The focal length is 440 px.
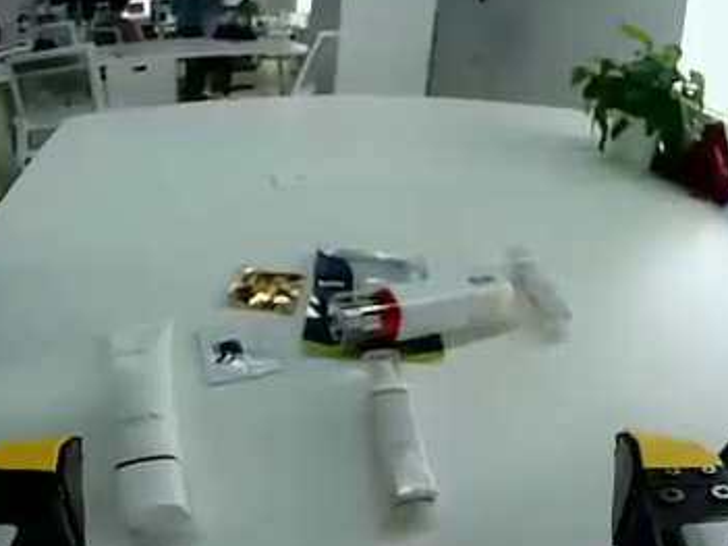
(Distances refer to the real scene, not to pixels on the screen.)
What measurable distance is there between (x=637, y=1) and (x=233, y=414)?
9.534 feet

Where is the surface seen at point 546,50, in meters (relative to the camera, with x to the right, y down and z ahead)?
(1.295, -1.521, 2.598)

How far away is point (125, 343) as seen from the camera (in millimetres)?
325

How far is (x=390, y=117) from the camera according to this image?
100.9 cm

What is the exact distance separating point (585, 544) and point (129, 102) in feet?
8.112

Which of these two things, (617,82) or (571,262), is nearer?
(571,262)

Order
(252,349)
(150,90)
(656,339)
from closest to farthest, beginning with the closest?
(252,349)
(656,339)
(150,90)

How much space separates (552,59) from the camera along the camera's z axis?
2574 mm

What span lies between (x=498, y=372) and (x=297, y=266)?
225mm

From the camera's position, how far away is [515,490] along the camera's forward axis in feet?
0.829

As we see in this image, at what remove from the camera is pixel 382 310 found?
347 millimetres

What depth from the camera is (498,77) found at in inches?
120.34

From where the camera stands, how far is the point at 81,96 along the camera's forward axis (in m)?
1.468

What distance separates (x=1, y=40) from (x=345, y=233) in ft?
17.130

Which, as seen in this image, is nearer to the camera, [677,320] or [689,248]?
[677,320]

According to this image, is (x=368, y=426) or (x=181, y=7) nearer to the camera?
(x=368, y=426)

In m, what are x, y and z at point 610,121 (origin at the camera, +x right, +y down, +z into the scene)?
(0.611, -0.359, 0.911)

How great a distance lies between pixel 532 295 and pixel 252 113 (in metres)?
0.780

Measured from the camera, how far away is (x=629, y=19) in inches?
77.63

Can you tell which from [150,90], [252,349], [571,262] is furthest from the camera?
[150,90]

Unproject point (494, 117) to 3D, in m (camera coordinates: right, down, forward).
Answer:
(0.371, -0.431, 1.142)

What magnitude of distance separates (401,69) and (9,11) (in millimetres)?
4602

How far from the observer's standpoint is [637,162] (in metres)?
0.926
